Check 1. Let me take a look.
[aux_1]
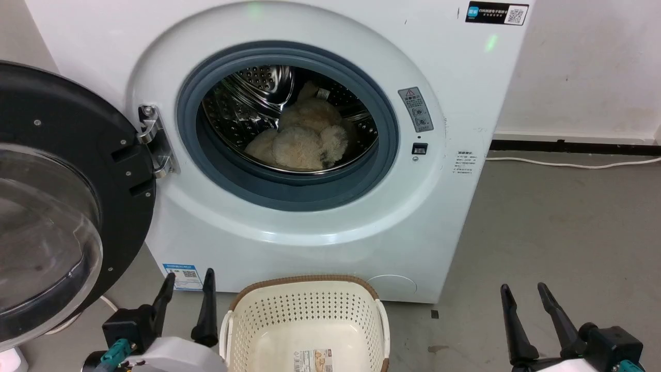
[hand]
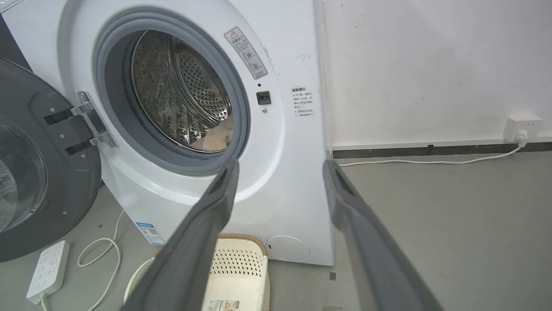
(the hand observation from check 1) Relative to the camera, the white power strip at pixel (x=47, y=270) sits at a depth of 69 cm.
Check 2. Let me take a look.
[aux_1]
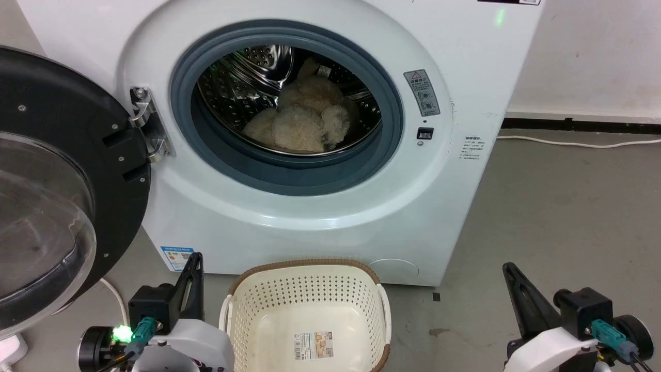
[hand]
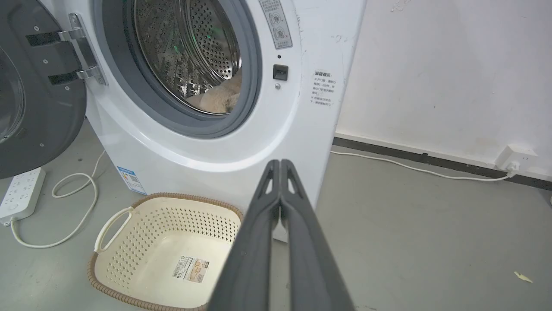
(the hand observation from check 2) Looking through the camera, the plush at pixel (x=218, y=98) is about 55 cm away.
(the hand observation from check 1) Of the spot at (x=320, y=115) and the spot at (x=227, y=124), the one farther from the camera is the spot at (x=227, y=124).
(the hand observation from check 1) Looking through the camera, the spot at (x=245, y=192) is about 48 cm away.
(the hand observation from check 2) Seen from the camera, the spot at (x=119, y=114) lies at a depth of 50 cm.
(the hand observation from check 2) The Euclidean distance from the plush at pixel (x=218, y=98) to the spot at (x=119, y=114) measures 24 cm.
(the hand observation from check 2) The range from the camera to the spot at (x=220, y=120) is 46 cm.
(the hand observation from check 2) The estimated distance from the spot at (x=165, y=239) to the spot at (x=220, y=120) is 40 cm.
